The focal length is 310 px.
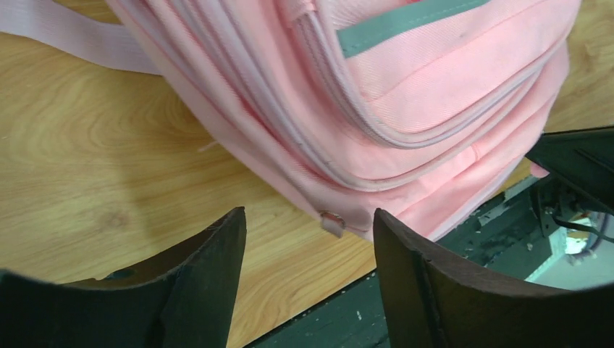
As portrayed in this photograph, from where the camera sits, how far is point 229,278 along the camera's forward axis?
0.385 ft

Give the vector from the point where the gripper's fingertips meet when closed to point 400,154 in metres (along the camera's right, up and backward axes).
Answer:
(0.046, 0.029, -0.011)

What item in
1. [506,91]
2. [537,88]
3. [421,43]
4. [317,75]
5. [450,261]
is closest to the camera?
[450,261]

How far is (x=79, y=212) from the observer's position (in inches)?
6.72

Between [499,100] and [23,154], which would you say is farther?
[499,100]

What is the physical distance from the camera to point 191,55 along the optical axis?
114mm

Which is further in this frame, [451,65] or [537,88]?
[537,88]

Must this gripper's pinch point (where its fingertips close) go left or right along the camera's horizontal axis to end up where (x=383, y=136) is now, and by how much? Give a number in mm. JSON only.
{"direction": "right", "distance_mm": 34}

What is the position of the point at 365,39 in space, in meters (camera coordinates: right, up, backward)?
(0.022, 0.058, -0.131)

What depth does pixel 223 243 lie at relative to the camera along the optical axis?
107 mm

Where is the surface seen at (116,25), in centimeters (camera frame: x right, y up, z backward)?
(-11.0, 8.5, -17.3)

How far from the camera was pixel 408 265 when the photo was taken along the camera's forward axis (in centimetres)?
9.5

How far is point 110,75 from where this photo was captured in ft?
0.57

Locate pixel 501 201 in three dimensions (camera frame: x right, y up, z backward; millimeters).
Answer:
(216, -29, -355)

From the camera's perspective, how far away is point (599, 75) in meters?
0.45

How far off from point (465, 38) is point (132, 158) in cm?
19.4

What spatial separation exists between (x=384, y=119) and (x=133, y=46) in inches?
5.84

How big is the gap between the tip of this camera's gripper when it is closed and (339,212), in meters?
0.02

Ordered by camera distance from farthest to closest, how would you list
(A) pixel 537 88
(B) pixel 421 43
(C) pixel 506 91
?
(A) pixel 537 88, (C) pixel 506 91, (B) pixel 421 43

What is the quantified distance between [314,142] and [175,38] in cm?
6.5

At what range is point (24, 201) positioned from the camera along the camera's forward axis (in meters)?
0.16

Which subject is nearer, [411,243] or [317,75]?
[411,243]

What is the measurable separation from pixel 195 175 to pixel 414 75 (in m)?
0.14

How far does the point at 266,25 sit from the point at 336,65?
0.096ft

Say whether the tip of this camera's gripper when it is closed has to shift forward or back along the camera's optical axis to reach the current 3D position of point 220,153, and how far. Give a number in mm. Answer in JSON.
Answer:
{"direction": "forward", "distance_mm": 56}

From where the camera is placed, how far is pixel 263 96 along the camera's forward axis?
0.391 feet

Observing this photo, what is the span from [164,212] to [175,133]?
4.9 centimetres
